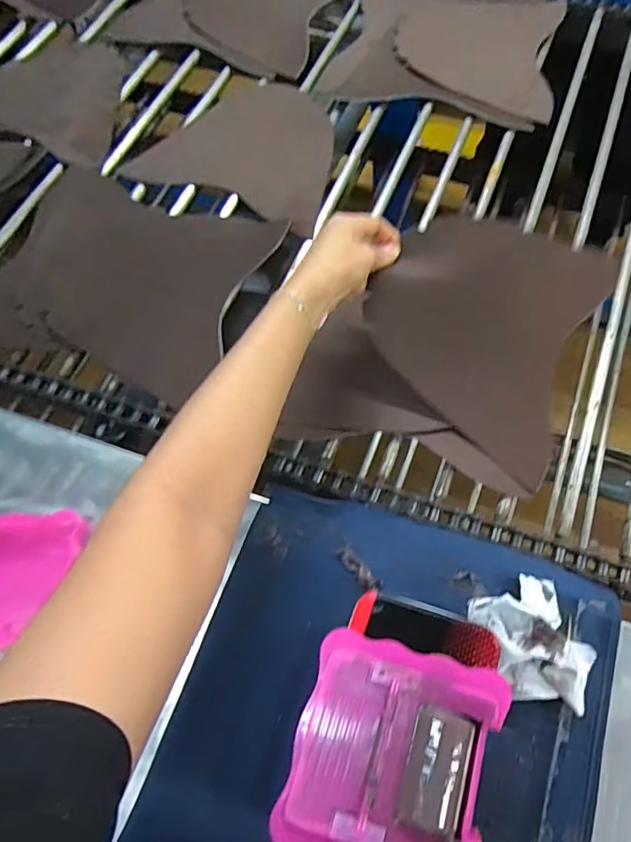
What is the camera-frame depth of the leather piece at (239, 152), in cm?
67.6
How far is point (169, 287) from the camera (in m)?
0.58
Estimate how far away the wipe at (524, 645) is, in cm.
39.9
